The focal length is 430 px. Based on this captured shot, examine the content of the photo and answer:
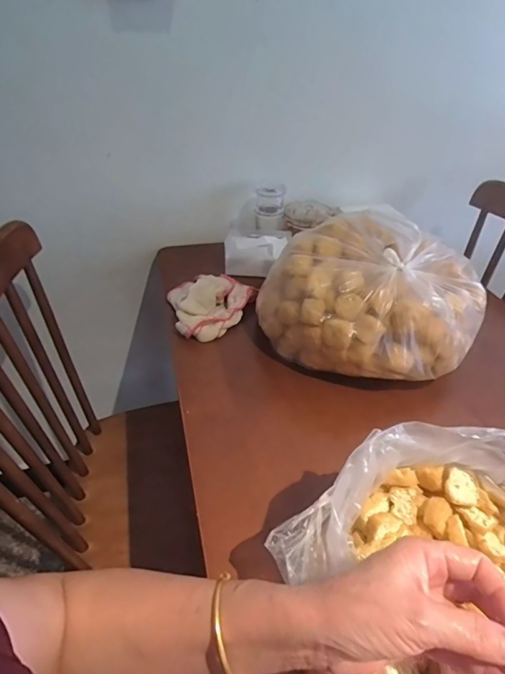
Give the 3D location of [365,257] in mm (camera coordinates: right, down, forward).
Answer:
(151, -106, 569)

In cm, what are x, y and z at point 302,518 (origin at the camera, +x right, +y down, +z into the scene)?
(4.1, 14.7, 34.7)

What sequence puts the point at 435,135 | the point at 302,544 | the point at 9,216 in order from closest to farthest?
the point at 302,544 < the point at 9,216 < the point at 435,135

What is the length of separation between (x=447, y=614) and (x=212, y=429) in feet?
1.11

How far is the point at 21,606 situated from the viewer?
271 mm

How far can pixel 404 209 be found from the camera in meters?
1.11

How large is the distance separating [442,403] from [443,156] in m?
0.76

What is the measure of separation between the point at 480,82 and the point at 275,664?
1.19 metres

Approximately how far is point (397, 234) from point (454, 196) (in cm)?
67.6

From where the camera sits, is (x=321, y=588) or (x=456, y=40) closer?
(x=321, y=588)

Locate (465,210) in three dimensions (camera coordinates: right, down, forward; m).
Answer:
(0.555, -0.330, 1.113)

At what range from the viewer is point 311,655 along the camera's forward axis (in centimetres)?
24.9

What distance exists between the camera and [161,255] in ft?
2.93

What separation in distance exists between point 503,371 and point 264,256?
1.392 feet

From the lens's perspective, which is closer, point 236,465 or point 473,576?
point 473,576

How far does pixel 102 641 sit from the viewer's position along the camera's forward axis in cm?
29.5

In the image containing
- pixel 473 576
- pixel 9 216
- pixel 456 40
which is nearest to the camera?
pixel 473 576

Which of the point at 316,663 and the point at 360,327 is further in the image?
the point at 360,327

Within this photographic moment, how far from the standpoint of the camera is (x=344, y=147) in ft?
3.29

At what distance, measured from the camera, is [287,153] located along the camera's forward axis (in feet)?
3.08

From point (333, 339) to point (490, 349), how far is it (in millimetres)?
282

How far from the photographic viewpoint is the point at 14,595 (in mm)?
272

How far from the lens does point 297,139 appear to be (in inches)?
36.83
